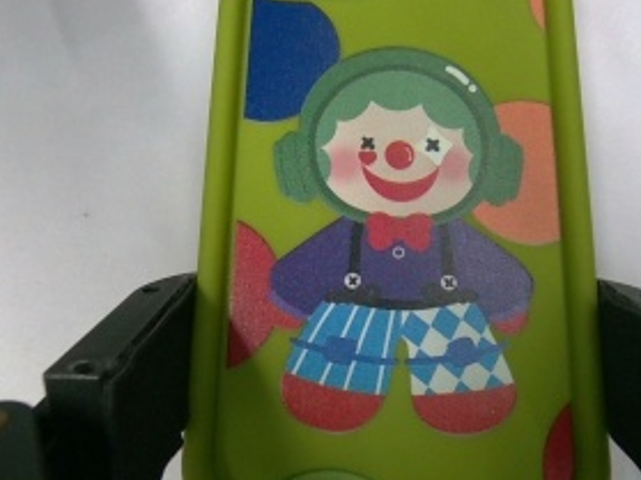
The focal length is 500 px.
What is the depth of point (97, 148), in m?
0.112
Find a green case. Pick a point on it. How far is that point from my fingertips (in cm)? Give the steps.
Where the fingertips would meet: at (381, 295), depth ≈ 11.2 cm
Green case: at (398, 398), depth ≈ 7.9 cm
Ahead = object depth - fingertip depth = 7.9 - 11.2 = -3.3 cm
Right of the fingertips ≈ 0.0 cm
Down from the fingertips ≈ 1.4 cm
Distance = sqrt(ahead^2 + right^2 + down^2) = sqrt((-3.3)^2 + 0.0^2 + 1.4^2) = 3.6 cm
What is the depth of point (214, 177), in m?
0.087
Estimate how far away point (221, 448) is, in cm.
7.8
